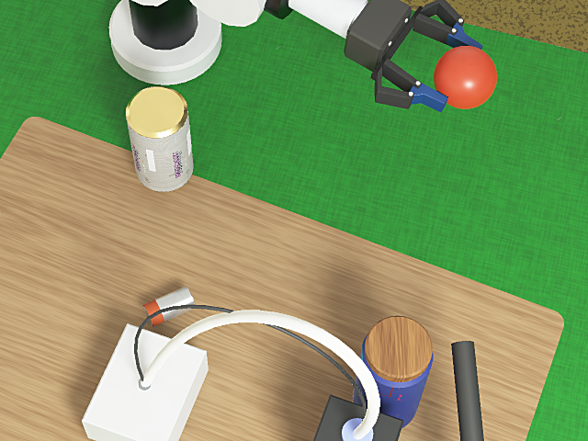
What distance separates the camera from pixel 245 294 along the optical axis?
1311mm

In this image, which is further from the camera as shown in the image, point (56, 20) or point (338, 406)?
point (56, 20)

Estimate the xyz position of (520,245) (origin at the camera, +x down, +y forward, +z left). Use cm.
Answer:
(2.8, 134.8, -25.4)

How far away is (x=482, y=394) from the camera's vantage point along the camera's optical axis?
49.68 inches

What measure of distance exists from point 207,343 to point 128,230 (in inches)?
6.47

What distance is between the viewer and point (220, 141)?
4.609 ft

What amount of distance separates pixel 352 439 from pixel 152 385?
222mm

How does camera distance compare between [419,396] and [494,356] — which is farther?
[494,356]

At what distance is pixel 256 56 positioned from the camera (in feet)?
4.807

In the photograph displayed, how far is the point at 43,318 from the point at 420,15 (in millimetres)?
514

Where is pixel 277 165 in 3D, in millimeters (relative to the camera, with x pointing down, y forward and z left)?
(-63, 1391, 20)

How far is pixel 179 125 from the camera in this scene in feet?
4.171

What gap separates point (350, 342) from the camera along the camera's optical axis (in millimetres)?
1287

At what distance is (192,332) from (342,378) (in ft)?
0.830

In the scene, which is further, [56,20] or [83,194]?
[56,20]

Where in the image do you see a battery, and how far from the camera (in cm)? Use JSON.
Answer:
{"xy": [166, 301], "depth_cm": 127.6}

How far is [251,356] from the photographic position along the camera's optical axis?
127.7 centimetres

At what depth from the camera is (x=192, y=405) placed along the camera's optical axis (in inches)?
48.91
